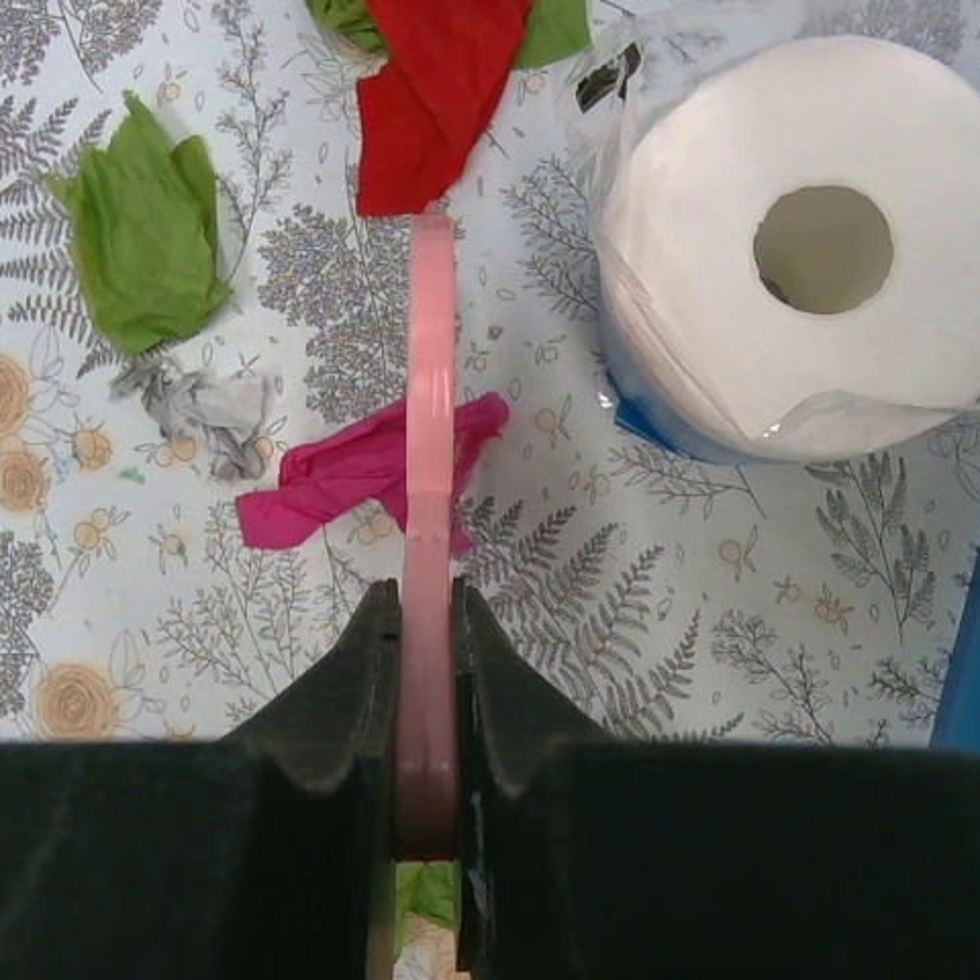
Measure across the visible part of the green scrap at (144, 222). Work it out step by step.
Actual size ≈ 9.4 cm
Endpoints: (115, 132), (183, 338)
Apparent size = √((183 - 115)² + (338 - 132)²) = 217 px
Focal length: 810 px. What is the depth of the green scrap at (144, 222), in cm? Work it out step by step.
Depth = focal length × actual size / apparent size = 810 × 9.4 / 217 = 35.1 cm
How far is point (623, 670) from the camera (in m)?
0.318
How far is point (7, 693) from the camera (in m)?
0.364
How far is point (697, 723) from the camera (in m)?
0.313
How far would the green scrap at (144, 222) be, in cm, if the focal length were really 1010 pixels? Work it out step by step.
Depth = focal length × actual size / apparent size = 1010 × 9.4 / 217 = 43.8 cm
